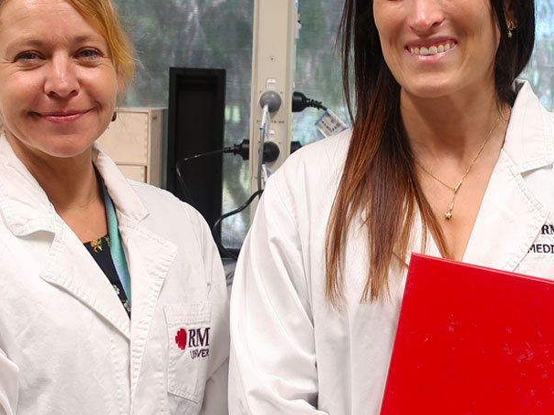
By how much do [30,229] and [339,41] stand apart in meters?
0.59

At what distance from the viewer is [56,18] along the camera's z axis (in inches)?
42.4

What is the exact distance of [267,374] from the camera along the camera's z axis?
3.39 feet

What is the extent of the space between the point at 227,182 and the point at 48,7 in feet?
4.71

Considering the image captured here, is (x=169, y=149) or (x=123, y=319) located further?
(x=169, y=149)

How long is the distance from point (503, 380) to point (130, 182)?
70 centimetres

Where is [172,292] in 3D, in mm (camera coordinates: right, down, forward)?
(-164, 133, 1174)

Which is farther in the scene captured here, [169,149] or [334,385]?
[169,149]

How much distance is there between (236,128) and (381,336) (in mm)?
1476

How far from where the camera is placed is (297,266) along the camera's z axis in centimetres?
108

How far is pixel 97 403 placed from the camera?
1.08 meters

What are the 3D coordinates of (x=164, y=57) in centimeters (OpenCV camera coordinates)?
(-37, -50, 242)

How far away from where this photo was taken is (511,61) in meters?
1.17

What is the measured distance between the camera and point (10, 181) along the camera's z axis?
1122mm

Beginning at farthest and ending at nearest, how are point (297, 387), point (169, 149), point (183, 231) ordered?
1. point (169, 149)
2. point (183, 231)
3. point (297, 387)

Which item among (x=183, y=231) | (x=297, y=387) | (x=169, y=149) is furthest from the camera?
(x=169, y=149)

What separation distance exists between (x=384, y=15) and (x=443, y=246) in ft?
1.12

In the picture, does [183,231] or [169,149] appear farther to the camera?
[169,149]

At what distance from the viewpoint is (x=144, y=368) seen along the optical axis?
43.6 inches

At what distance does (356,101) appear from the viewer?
47.6 inches

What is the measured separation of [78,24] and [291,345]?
22.3 inches

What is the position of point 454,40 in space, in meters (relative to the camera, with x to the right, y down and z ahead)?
(0.25, -0.23, 1.02)

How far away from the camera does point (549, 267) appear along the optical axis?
3.45 feet
